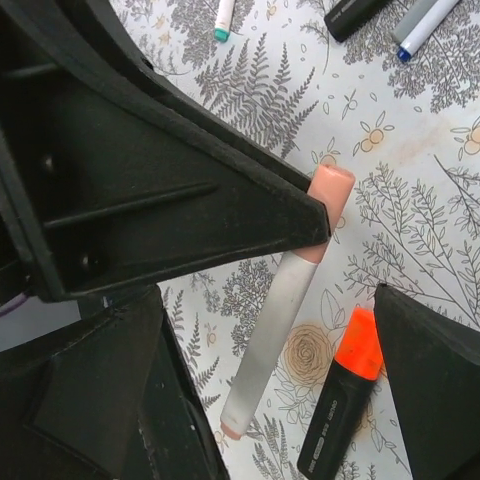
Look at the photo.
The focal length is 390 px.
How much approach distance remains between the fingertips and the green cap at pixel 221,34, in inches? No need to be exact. The green cap at pixel 221,34: 12 in.
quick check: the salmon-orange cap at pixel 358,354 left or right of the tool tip I'd say right.
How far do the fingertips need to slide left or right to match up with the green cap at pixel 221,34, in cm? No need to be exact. It's 5 cm left.
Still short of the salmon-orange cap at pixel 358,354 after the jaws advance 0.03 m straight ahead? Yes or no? no
